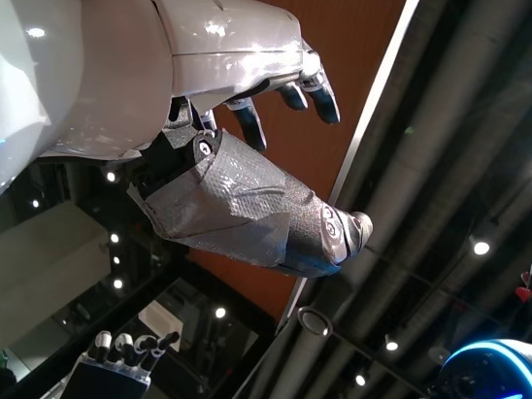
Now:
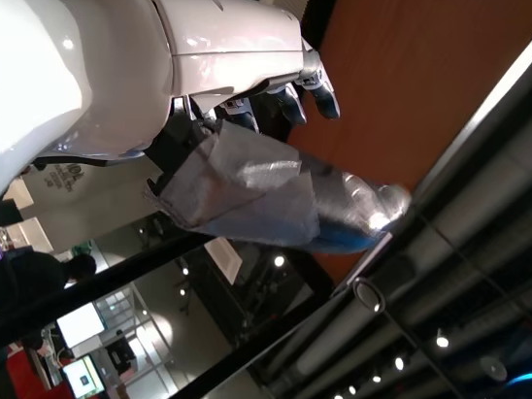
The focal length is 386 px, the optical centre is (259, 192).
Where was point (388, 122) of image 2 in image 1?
[285, 153]
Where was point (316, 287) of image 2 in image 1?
[260, 329]
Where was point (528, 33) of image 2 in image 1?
[377, 55]
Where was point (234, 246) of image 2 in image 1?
[171, 310]
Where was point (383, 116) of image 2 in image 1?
[279, 149]
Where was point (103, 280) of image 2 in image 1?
[22, 391]
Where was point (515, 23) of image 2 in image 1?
[365, 49]
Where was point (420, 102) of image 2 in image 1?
[308, 129]
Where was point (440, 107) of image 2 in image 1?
[325, 130]
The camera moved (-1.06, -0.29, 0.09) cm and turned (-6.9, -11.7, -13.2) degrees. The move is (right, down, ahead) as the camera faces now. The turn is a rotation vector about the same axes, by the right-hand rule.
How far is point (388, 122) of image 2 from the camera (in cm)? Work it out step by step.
In image 1: (285, 153)
Lens distortion: small
Without the rotation = (285, 153) rotated by (6.9, 11.7, 13.2) degrees = (382, 120)
Disparity in x = 382 - 388 = -6 px, too small to triangulate
Depth by eye: about 56.2 cm
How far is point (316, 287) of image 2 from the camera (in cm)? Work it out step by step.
In image 1: (260, 329)
Lens distortion: small
Without the rotation = (260, 329) rotated by (6.9, 11.7, 13.2) degrees = (312, 286)
Disparity in x = 312 - 316 = -4 px, too small to triangulate
Depth by eye: about 85.6 cm
